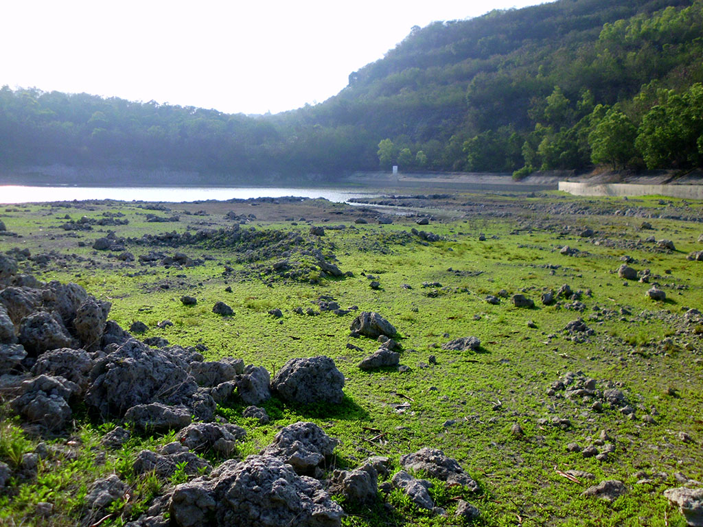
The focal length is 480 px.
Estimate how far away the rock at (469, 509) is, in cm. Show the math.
Edges: (456, 506), (480, 515)
True size ≈ 18.9 cm
Size in pixels = √((480 - 456)² + (515 - 506)²) = 26 px
Depth = focal length · true size / size in pixels = 480 · 18.9 / 26 = 348.9 cm
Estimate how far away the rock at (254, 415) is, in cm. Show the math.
Edges: (243, 411), (269, 421)
True size ≈ 28.4 cm
Size in pixels = √((269 - 243)² + (421 - 411)²) = 28 px
Depth = focal length · true size / size in pixels = 480 · 28.4 / 28 = 486.9 cm
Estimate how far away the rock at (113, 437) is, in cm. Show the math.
Edges: (105, 447), (125, 428)
True size ≈ 21.6 cm
Size in pixels = √((125 - 105)² + (447 - 428)²) = 28 px
Depth = focal length · true size / size in pixels = 480 · 21.6 / 28 = 370.3 cm
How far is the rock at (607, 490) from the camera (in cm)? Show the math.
Edges: (582, 495), (627, 489)
True size ≈ 37.7 cm
Size in pixels = √((627 - 582)² + (495 - 489)²) = 45 px
Depth = focal length · true size / size in pixels = 480 · 37.7 / 45 = 402.1 cm
